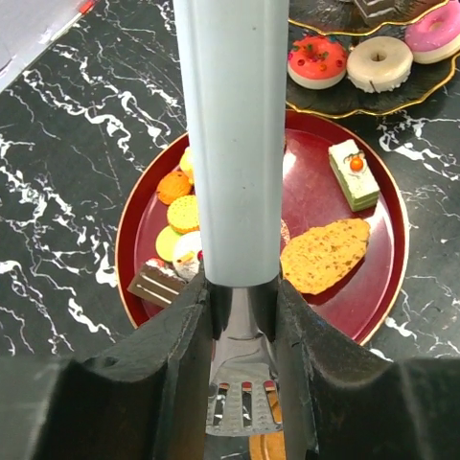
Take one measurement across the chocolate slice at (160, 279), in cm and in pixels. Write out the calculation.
Physical size ≈ 4.2 cm
Opposite edges: (148, 300), (169, 265)
Size in the image = √((169 - 148)² + (300 - 265)²) = 41 px
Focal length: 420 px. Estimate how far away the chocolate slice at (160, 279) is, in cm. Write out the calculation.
Distance from the camera = focal length × physical size / size in the image = 420 × 4.2 / 41 = 43.0 cm
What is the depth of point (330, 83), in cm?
46.6
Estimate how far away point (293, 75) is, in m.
0.47
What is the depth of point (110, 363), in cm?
7.2
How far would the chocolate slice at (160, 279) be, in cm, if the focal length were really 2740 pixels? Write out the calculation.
Distance from the camera = focal length × physical size / size in the image = 2740 × 4.2 / 41 = 280.7 cm
